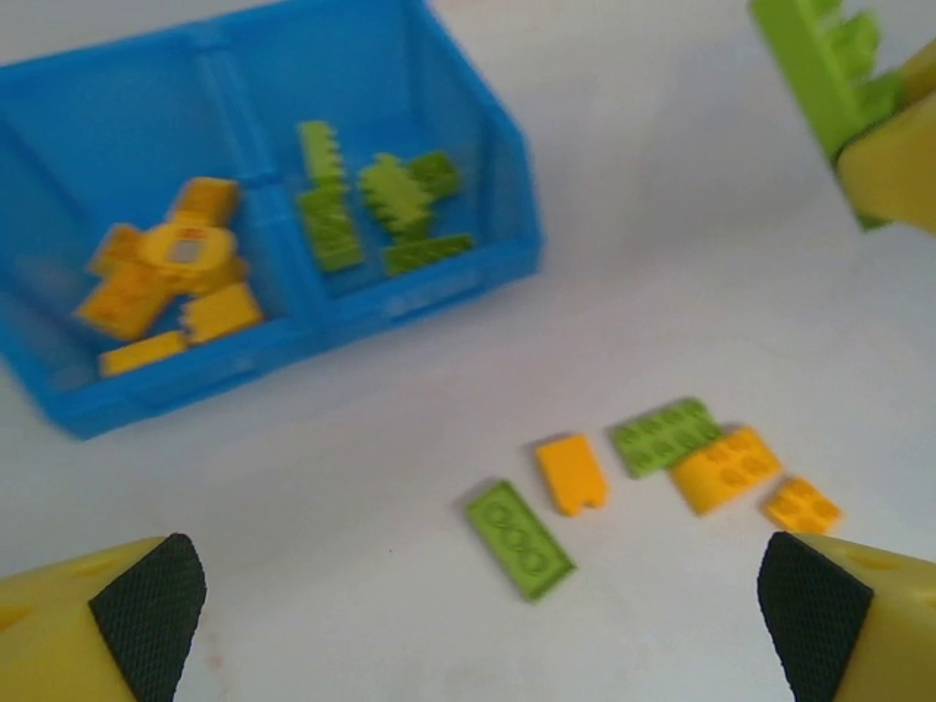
Input: A list of the two items meant to run from left to right was accidentally written right to left. Which item heads that mistaken list, the long green brick at (518,540) or the small square orange brick at (797,508)?
Output: The small square orange brick.
Input: If the wrist camera were aimed at the long green brick at (518,540), which way should it pan to aim at the small square orange brick at (797,508), left or right?
Output: Right.
